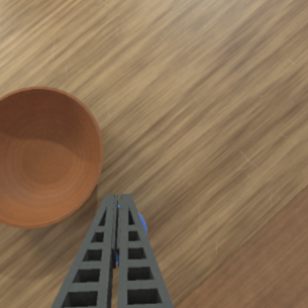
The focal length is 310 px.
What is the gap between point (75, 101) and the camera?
33.0 centimetres

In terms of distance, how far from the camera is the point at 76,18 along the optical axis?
1.267 ft

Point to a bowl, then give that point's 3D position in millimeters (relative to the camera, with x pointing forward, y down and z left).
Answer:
(34, 157), at (364, 2, 142)

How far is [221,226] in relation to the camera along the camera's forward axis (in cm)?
35.3

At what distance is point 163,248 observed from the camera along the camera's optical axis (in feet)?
1.156
